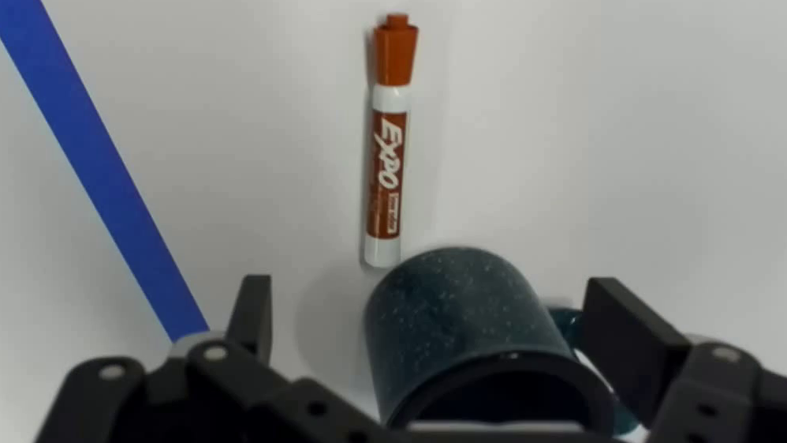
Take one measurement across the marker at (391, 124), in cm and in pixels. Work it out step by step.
Actual span ≈ 12.4 cm
Edge pixels: (385, 267), (396, 13)
Span in pixels = √((396 − 385)² + (267 − 13)²) = 254 px
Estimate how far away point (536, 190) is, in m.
0.28
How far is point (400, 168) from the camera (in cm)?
26.9
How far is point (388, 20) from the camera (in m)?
0.24
